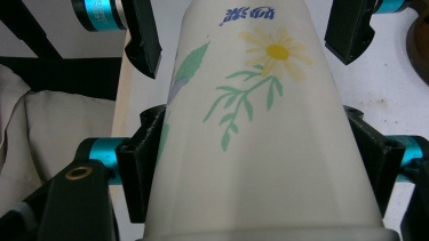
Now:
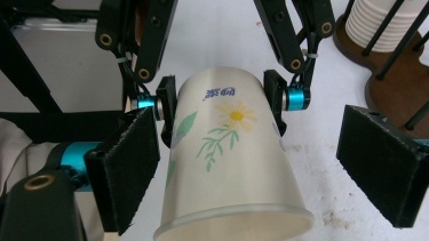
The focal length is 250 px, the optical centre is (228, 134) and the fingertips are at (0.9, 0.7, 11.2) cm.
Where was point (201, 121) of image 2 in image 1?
[216, 59]
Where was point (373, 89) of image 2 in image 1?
[419, 35]
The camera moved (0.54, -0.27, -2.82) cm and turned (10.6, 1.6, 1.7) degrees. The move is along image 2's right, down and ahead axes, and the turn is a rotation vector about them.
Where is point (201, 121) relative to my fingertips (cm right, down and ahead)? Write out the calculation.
Same point in image 1: (216, 59)
Lens distortion: small, but the shift is too small to rely on once the turn is undone
Depth ≈ 11.1 cm
Right of the camera = (x - centre x) · depth / focal length = (201 - 228) · 11.1 / 250 = -1.2 cm
Down from the camera = (y - centre y) · depth / focal length = (121 - 134) · 11.1 / 250 = -0.6 cm
From the fingertips = (right, down, depth) - fingertips = (-1.2, -0.6, 11.1) - (0.9, 0.7, 11.2) = (-2.1, -1.3, -0.1) cm
Would the fingertips close on that exact spot? maybe
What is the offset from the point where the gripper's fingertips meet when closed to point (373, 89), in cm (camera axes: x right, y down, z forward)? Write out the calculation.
Same point in image 1: (419, 35)
Lens distortion: small
Corrected for the turn = (419, 35) rotated by (-10.6, -1.6, -1.7) degrees = (396, 82)
Disparity in x = 396 - 373 = 23 px
Pixels from centre = 396 - 228 = 168 px
Depth = (focal length · move right - pixels from centre · move ahead) / disparity = (250 · 0.54 - 168 · (-2.82)) / 23 = (135 - (-473.76)) / 23 = 608.76 / 23 = 26.5 cm
Right of the camera = (x - centre x) · depth / focal length = (373 - 228) · 26.5 / 250 = 15.4 cm
Down from the camera = (y - centre y) · depth / focal length = (89 - 134) · 26.5 / 250 = -4.8 cm
From the fingertips = (right, down, depth) - fingertips = (15.4, -4.8, 26.5) - (0.9, 0.7, 11.2) = (14.5, -5.5, 15.3) cm
Would the fingertips close on that exact spot? no
